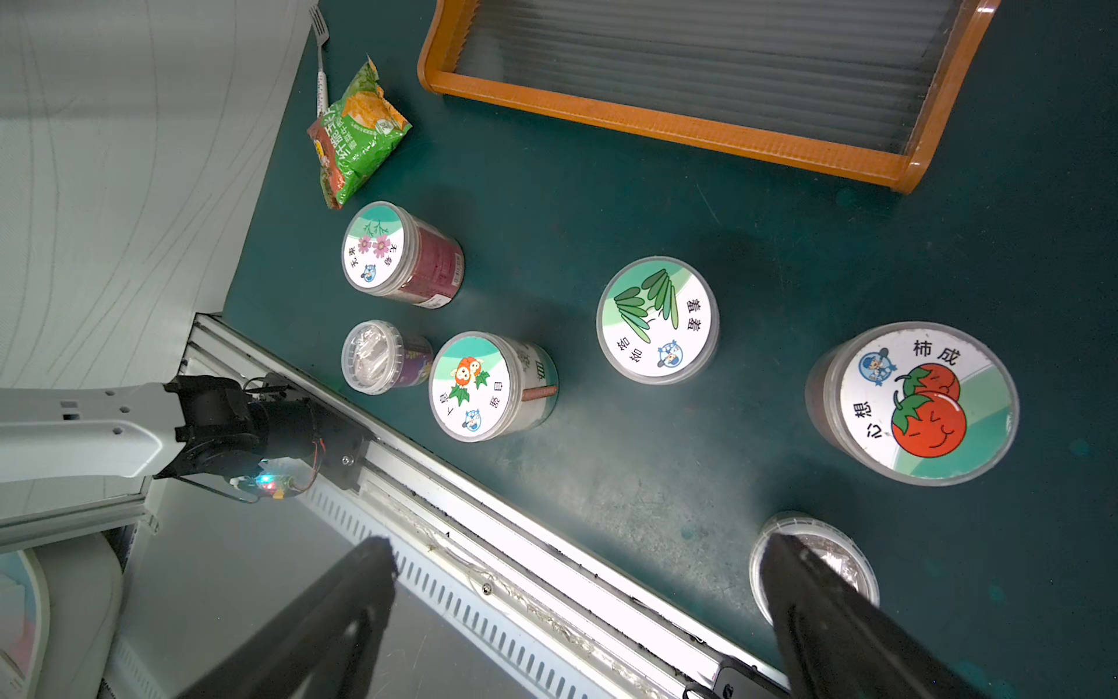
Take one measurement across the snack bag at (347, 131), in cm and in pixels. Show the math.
Physical size ≈ 9.7 cm
Edges: (325, 112), (382, 161)
Size in pixels = √((382 − 325)² + (161 − 112)²) = 75 px
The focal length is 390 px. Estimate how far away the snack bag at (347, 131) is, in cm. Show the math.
Depth = focal length × physical size ÷ size in pixels = 390 × 9.7 ÷ 75 = 50.4 cm
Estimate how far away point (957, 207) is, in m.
0.288
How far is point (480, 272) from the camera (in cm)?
43.6
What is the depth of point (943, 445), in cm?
21.1
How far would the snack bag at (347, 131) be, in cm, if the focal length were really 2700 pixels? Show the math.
Depth = focal length × physical size ÷ size in pixels = 2700 × 9.7 ÷ 75 = 349.2 cm
